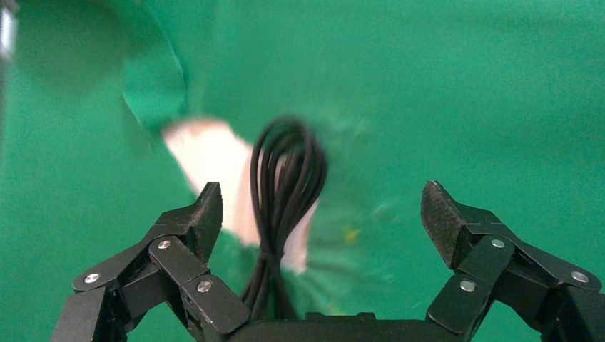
[request] How much distance separates the camera from the surface at (x=396, y=24)? In centimetres, please. Roughly is fine. Just the number.
[reply] 25
[request] 70 centimeters — is the surface at (x=190, y=27) closer than that to the camera?
[reply] yes
[request] What is the true 3D distance from the surface at (x=1, y=152) to the surface at (x=396, y=24)? In centimetres, please. Roughly is fine. Just the number.
[reply] 42
